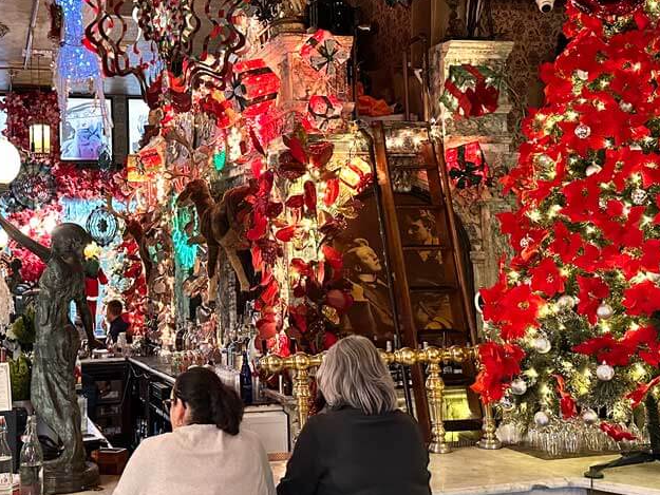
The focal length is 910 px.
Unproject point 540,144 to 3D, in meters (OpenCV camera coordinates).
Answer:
(0.94, -0.47, 4.21)

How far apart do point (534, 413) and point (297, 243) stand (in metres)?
2.31

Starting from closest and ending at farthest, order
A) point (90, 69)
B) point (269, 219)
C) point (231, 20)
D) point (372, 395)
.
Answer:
point (372, 395)
point (231, 20)
point (269, 219)
point (90, 69)

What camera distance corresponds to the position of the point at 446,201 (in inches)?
273

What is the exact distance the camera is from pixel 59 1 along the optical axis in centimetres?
777

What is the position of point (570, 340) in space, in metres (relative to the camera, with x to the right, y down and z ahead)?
(1.01, 0.39, 4.01)

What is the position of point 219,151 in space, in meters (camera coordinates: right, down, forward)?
(-0.95, -0.82, 7.66)

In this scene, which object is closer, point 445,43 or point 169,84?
point 169,84

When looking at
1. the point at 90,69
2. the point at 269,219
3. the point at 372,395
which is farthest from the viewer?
the point at 90,69

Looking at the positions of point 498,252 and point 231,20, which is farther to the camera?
point 498,252

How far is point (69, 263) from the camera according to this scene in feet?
11.8

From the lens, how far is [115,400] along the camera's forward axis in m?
9.79

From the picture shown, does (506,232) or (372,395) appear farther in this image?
(506,232)

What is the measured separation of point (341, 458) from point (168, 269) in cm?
657

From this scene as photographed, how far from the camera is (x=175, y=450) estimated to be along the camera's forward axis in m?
2.89

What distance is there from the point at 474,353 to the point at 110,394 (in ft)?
20.5

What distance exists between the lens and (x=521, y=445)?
4.56m

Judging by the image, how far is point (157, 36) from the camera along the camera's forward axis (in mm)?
3819

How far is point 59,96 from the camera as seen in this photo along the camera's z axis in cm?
854

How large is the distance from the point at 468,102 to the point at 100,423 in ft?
17.5

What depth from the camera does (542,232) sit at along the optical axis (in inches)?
163

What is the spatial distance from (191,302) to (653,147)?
5.58 m

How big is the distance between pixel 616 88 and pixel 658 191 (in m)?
0.48
